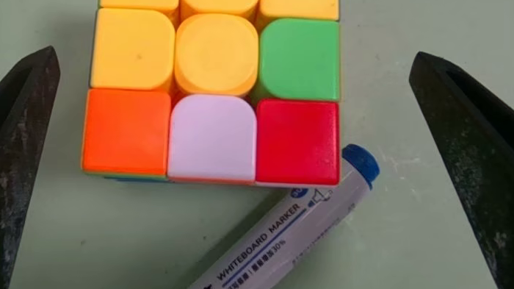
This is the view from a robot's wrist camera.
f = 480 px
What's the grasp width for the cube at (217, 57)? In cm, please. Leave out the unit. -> 2
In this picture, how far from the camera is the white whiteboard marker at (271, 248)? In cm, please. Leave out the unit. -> 13
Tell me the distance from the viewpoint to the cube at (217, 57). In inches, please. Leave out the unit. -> 4
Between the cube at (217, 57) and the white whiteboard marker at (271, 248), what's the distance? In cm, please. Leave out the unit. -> 6
